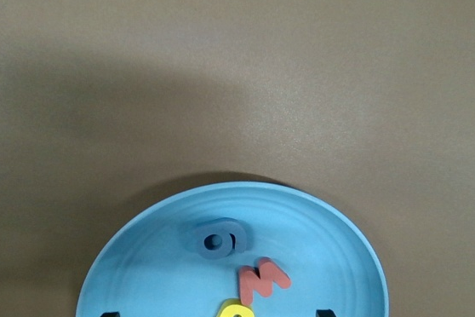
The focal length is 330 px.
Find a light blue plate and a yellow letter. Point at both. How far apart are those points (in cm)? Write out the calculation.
Light blue plate: pixel (149, 274), depth: about 21.0 cm
Yellow letter: pixel (232, 308), depth: about 21.8 cm
Difference in the image plane: about 5.8 cm
Depth difference = 21.8 - 21.0 = 0.8 cm
Total distance = sqrt(difference in the image plane^2 + depth difference^2) = sqrt(5.8^2 + 0.8^2) = 5.9 cm
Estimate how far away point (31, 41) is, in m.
0.176
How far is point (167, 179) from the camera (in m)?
0.202
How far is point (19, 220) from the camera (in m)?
0.197
